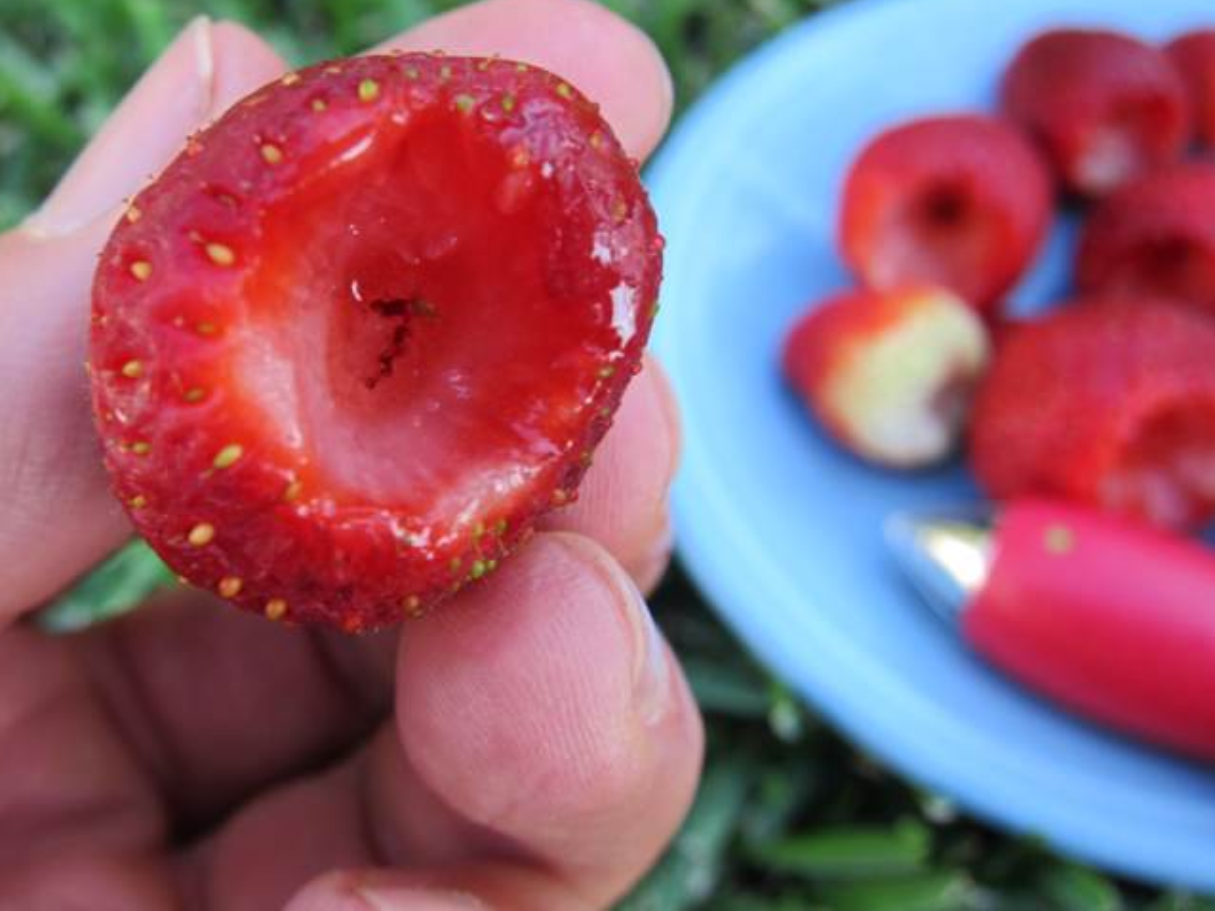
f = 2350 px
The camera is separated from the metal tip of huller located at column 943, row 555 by 25.7 cm.
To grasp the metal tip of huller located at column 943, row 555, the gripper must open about 1.2 cm.
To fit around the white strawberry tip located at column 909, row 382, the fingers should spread 2.1 cm.
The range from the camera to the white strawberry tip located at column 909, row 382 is 27.1 cm.
